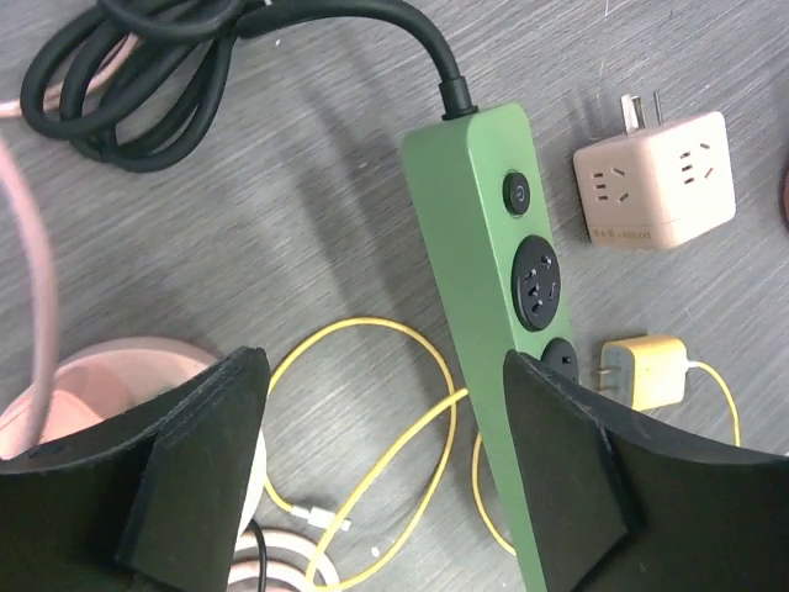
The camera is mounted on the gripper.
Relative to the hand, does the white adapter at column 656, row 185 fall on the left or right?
Right
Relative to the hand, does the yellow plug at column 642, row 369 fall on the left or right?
Right
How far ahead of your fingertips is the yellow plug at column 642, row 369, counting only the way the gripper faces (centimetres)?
6.6 cm
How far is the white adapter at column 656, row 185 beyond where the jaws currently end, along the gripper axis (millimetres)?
108 mm
